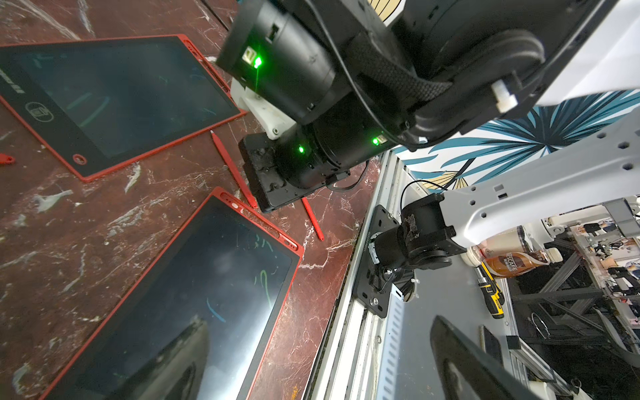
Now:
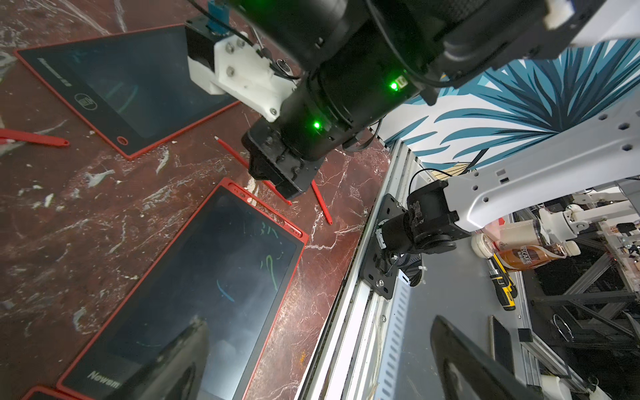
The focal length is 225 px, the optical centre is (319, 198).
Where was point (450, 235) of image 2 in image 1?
[446, 250]
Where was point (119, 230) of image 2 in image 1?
[76, 263]
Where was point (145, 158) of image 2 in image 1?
[110, 176]
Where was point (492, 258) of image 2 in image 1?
[480, 266]
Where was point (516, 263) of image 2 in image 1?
[502, 270]
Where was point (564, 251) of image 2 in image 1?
[547, 258]
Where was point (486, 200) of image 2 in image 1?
[484, 216]
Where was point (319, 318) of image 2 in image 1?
[312, 346]
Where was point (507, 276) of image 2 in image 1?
[495, 283]
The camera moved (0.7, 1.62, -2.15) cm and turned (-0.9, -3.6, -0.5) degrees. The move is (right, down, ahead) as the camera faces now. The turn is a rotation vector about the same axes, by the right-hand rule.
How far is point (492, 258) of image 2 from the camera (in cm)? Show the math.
In image 1: (480, 266)
Lens distortion: small
Corrected for the turn = (480, 266) rotated by (0.9, 3.6, 0.5) degrees = (501, 267)
Disparity in x = 501 - 492 = 9 px, too small to triangulate
Estimated depth: about 61.7 cm
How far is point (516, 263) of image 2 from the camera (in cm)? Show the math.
In image 1: (502, 270)
Lens distortion: small
Corrected for the turn = (502, 270) rotated by (0.9, 3.6, 0.5) degrees = (525, 272)
Disparity in x = 525 - 516 = 9 px, too small to triangulate
Estimated depth: about 62.0 cm
